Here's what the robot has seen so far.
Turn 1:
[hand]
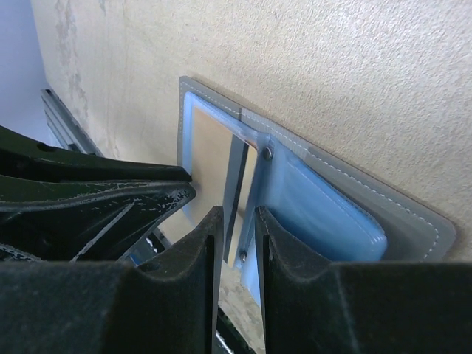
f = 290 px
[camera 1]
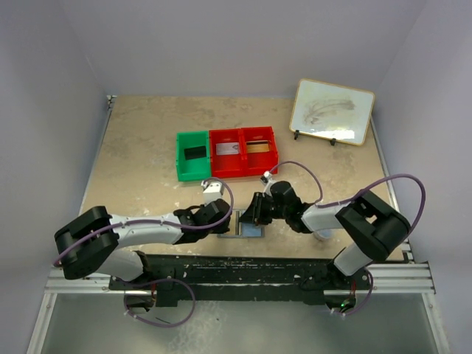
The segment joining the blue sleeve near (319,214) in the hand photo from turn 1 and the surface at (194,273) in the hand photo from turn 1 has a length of 7 cm.
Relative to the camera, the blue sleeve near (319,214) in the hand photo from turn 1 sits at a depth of 12 cm.
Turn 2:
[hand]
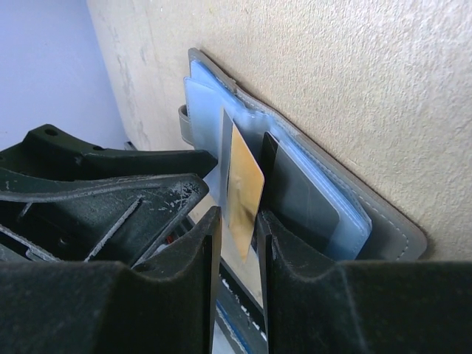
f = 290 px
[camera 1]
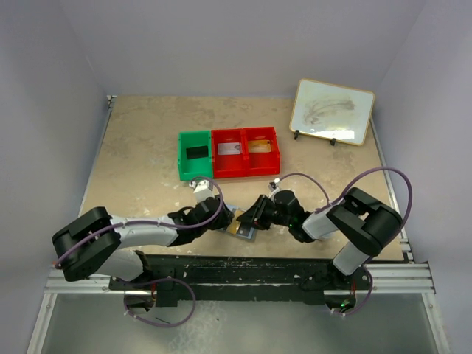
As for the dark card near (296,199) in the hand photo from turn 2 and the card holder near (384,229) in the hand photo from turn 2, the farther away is the dark card.
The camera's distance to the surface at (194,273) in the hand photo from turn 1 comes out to 7 cm.
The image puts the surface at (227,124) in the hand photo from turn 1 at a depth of 15 cm.
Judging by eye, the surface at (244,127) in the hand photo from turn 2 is 13 cm from the camera.
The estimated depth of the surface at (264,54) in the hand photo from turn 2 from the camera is 12 cm.
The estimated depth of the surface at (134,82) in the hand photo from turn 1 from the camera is 25 cm.
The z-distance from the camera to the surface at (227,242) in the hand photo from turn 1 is 18 cm.
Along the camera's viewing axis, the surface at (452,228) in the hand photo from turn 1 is 9 cm out.
